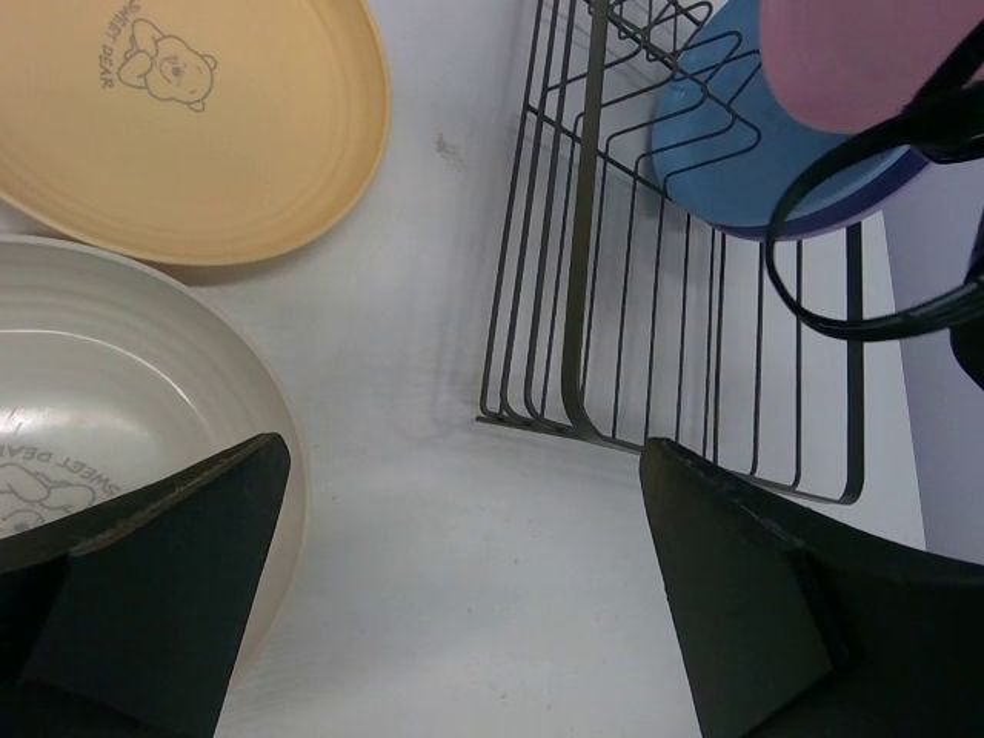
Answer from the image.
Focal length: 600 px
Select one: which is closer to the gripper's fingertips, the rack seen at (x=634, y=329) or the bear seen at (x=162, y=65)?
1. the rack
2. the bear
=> 2
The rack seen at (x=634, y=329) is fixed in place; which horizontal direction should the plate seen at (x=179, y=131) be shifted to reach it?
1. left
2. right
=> 2
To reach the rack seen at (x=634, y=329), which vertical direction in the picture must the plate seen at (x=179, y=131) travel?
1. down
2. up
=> 1
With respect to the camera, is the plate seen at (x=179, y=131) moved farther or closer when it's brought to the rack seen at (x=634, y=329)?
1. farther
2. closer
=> 1
